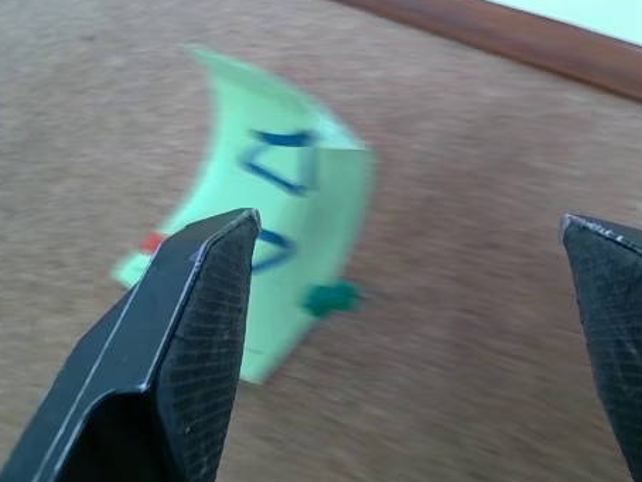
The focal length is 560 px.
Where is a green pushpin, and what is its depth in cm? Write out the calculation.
Position in the image: (328, 296)
Edge pixels: (303, 307), (358, 290)
Size in the image = √((358 - 303)² + (307 - 290)²) = 58 px
Actual size ≈ 1.5 cm
Depth = focal length · actual size / size in the image = 560 · 1.5 / 58 = 14.5 cm
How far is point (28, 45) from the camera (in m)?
0.23
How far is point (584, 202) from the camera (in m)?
0.14
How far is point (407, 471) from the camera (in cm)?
11.6
